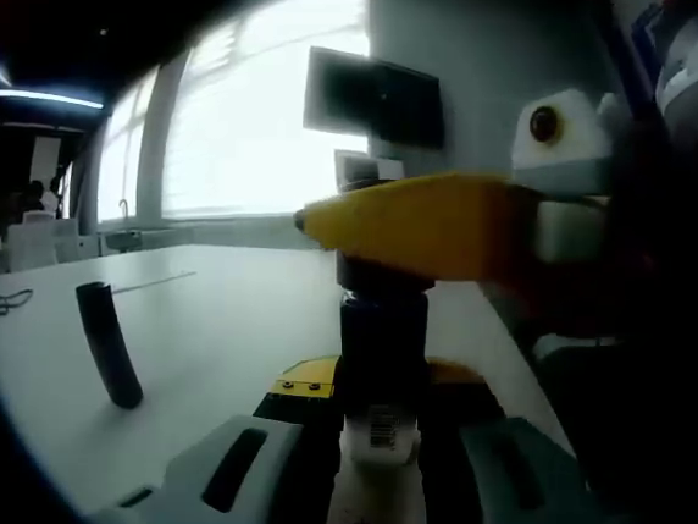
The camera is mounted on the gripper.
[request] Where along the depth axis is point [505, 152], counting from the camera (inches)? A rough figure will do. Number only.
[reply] 37
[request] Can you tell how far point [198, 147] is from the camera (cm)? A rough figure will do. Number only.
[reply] 154
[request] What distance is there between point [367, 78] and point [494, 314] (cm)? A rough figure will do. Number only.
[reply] 100
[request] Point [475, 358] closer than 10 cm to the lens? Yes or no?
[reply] No.
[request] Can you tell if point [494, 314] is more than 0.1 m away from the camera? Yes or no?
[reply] Yes.
